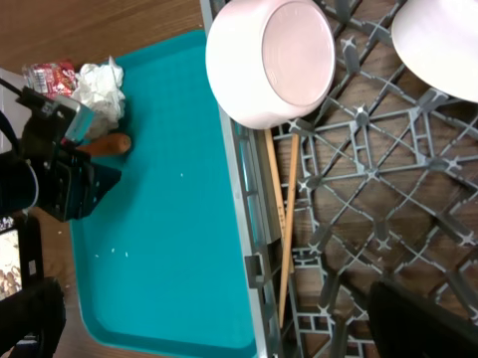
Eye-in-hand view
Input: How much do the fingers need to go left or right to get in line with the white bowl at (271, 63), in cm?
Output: 4.0 centimeters right or so.
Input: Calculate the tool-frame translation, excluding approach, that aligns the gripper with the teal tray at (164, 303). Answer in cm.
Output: Go 7.3 centimeters left and 27.3 centimeters down.
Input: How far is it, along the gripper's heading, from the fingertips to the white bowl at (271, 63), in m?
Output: About 0.184 meters, forward only.
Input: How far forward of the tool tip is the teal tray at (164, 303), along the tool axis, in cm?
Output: 26.0 centimeters more.
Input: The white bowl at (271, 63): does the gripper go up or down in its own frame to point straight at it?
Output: It's up.
